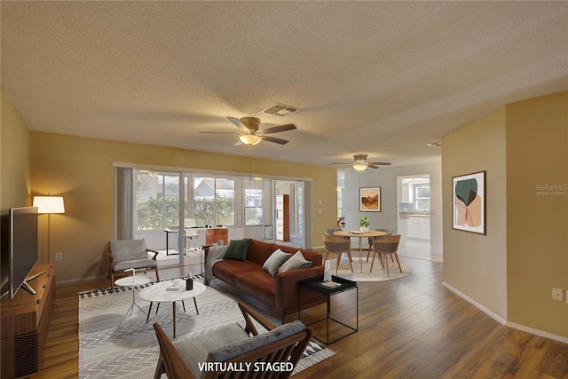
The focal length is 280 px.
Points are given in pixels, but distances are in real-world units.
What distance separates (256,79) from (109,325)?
322 cm

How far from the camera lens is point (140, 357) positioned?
2.62m

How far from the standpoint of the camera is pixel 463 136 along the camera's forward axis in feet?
14.1

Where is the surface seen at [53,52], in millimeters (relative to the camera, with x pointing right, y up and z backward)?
(-1807, 1072, -2213)

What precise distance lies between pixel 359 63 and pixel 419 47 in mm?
452

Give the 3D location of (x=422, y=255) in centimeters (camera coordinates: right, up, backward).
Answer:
(363, -172, -738)

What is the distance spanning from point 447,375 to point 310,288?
1437mm

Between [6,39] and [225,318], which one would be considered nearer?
[6,39]

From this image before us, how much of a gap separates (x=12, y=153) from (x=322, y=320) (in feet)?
13.8

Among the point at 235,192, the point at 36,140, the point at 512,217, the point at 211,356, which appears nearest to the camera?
the point at 211,356

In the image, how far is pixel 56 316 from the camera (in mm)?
3557

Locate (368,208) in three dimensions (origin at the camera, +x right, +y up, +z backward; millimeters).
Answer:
(2843, -625, -9461)

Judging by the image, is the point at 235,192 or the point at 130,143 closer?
the point at 130,143

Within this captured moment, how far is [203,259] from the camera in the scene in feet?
17.9

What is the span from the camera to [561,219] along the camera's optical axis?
116 inches

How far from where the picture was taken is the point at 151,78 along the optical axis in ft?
8.73

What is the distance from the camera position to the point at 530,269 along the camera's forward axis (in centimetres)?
313

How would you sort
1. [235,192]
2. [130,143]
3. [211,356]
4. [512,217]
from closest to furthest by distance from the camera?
[211,356]
[512,217]
[130,143]
[235,192]

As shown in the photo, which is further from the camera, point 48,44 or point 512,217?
point 512,217

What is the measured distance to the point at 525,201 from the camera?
316cm

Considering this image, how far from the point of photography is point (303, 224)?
28.4 ft

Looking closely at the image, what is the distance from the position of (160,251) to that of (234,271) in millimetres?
4715

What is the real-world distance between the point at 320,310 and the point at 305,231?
4.88 meters
